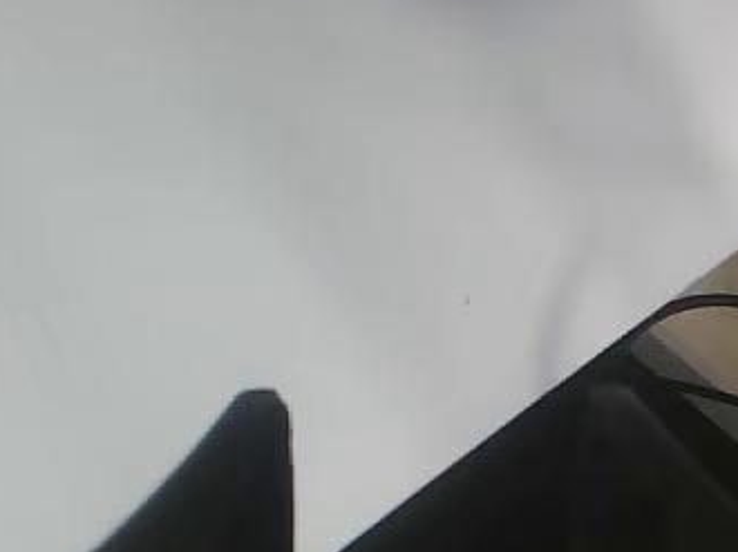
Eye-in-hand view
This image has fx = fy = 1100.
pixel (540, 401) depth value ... 0.32 metres
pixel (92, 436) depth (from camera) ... 0.28 metres
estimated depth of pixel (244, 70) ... 0.28 metres
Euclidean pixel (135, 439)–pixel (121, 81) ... 0.09 metres
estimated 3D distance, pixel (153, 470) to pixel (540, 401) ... 0.11 metres
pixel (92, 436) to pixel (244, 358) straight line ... 0.04 metres
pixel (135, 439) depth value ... 0.28 metres
